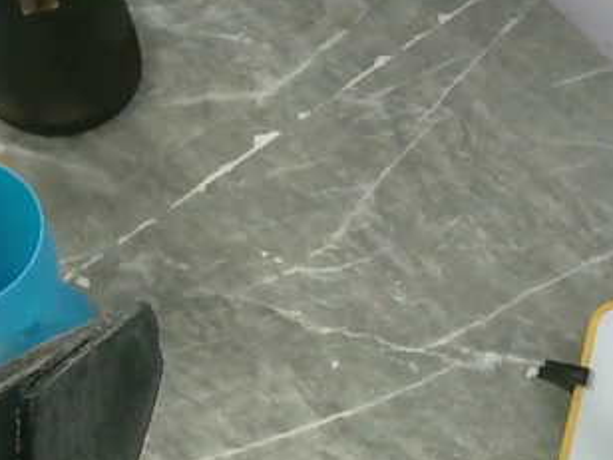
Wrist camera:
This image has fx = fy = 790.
Along the camera's viewing axis, the spot at [500, 140] is 61 cm out.
Looking at the spot at [275, 216] and the spot at [66, 413], the one further back is the spot at [275, 216].
The spot at [361, 371] lies at a distance from the spot at [528, 156] of about 22 cm.
Comparing the spot at [196, 253] and the spot at [52, 451], the more distant object is the spot at [196, 253].
The range from the camera to the spot at [528, 156] is 61 cm.
Seen from the camera, the spot at [361, 371] lies at a depth of 54 cm.
Between the spot at [66, 413] and the spot at [275, 216], the distance is 47 cm.
